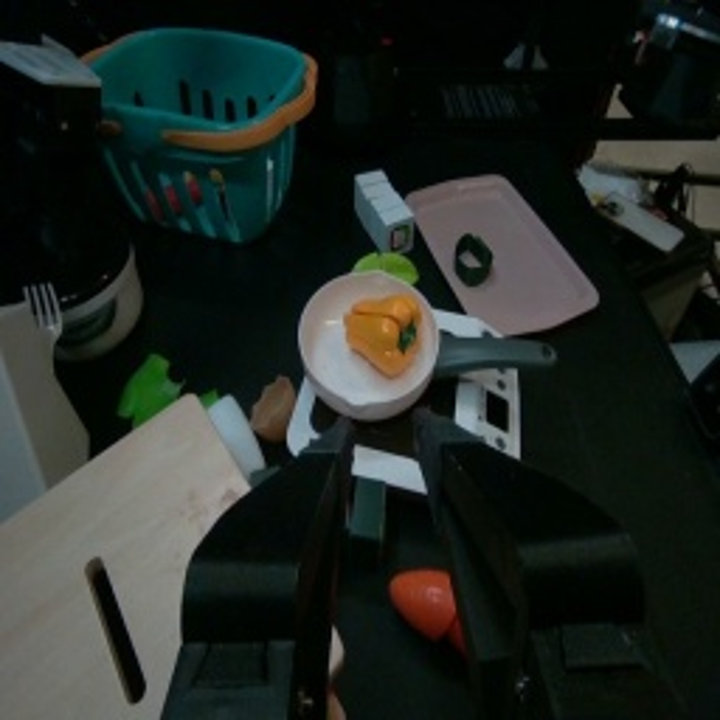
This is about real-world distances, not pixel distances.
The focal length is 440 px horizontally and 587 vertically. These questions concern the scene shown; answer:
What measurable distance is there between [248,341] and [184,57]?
394 millimetres

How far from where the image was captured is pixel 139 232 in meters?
0.537

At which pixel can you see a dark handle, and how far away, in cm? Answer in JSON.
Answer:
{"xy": [502, 358], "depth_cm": 35.5}

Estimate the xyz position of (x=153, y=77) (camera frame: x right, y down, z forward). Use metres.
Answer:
(-0.295, -0.304, 0.619)

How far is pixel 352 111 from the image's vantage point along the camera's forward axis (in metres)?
0.651

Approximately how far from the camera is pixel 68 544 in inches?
8.21

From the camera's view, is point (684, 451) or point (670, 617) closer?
point (670, 617)

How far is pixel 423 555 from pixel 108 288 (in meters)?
0.326

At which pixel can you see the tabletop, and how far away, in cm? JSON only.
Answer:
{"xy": [634, 482], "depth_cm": 35.6}

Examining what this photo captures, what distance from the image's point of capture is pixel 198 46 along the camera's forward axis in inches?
24.53

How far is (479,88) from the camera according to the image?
76.3 cm

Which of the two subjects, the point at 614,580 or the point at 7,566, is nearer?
the point at 614,580

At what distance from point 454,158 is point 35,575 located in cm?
58.9

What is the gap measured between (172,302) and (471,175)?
1.324ft

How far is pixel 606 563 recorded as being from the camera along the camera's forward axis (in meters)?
0.071

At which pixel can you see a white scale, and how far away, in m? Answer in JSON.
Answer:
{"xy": [485, 420], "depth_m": 0.352}

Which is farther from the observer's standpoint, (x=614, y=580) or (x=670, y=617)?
(x=670, y=617)

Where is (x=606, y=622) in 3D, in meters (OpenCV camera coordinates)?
(0.039, 0.031, 0.070)

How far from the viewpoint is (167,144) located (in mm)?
466

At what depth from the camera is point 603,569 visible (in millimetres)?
70
